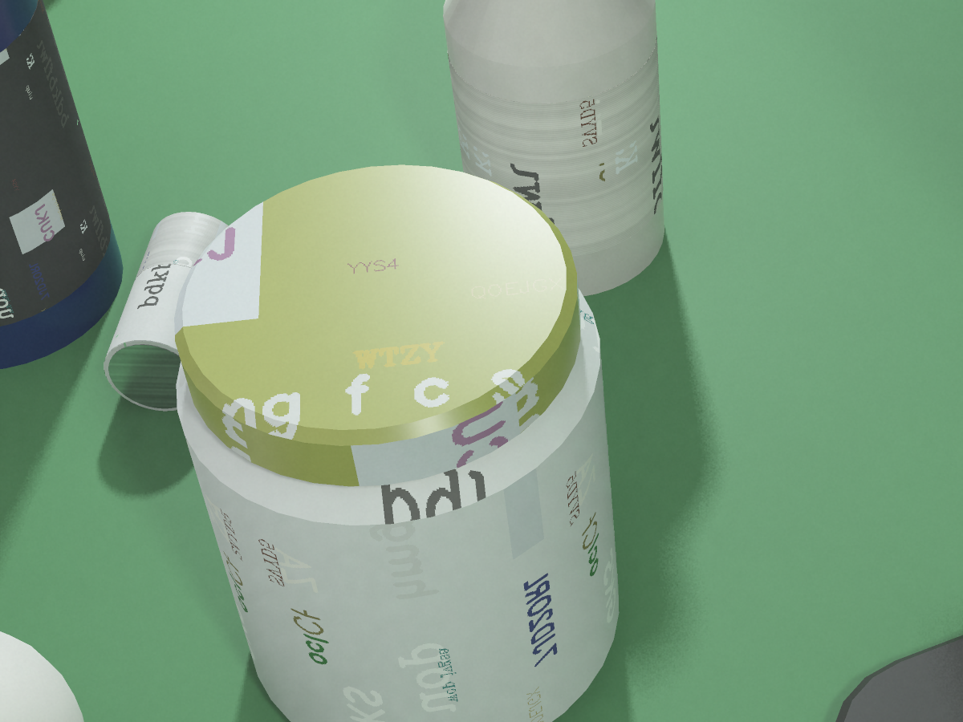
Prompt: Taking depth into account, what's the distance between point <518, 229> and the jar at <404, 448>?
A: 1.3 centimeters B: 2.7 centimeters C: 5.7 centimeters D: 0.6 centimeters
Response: C

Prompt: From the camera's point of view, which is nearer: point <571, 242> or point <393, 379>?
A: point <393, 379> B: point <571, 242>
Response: A

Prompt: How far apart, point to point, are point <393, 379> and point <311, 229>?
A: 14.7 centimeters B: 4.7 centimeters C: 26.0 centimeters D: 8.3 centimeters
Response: B

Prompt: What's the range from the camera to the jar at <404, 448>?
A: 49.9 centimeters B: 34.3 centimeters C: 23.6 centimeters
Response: B

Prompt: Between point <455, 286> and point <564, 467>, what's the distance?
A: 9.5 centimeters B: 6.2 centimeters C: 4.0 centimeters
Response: C

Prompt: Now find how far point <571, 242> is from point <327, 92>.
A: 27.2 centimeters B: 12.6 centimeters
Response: B

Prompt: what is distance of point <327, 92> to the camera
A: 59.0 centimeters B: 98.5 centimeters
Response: A

